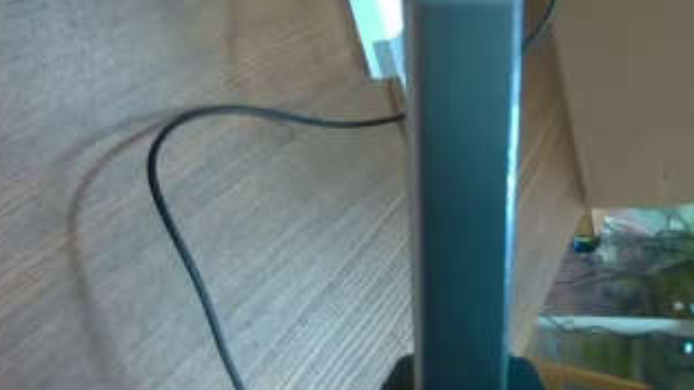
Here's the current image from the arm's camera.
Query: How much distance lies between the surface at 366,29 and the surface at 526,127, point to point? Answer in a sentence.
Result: My estimate is 13.2 inches.
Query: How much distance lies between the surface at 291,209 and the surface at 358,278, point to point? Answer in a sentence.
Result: My estimate is 3.4 inches.
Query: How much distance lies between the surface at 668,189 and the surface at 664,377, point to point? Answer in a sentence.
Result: My estimate is 47.6 inches.
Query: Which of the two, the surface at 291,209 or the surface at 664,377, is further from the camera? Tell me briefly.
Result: Farther: the surface at 664,377
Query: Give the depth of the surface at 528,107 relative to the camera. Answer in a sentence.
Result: Its depth is about 31.1 inches.
